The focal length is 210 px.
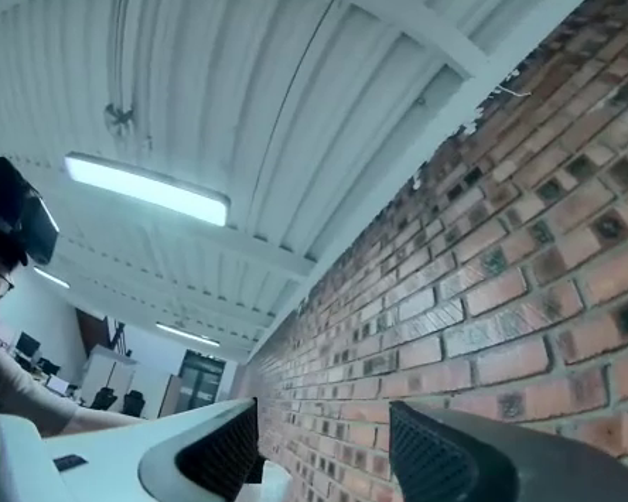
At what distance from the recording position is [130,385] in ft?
11.30

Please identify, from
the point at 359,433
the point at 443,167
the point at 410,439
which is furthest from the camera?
the point at 443,167

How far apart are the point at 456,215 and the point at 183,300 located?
3.29m

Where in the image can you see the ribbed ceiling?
(217, 60)

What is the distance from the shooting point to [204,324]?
378.3 cm

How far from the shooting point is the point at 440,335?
0.36 m

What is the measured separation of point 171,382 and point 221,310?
3.27 metres

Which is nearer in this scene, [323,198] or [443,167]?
[443,167]

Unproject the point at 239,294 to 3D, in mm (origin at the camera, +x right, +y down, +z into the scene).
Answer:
(-983, 554, 2683)

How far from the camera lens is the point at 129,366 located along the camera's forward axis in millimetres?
3675

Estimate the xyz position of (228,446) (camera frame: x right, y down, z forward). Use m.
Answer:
(-0.032, 0.068, 0.053)

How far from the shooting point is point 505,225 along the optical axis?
323 millimetres

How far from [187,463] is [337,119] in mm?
1289

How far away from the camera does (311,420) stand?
646 mm

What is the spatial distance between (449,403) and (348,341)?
43.2 centimetres

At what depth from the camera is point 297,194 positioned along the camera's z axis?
1453mm

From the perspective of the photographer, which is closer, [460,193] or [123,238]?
[460,193]

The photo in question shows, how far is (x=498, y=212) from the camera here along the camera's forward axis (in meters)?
0.35

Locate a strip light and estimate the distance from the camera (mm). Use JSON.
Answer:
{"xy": [144, 190], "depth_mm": 1007}
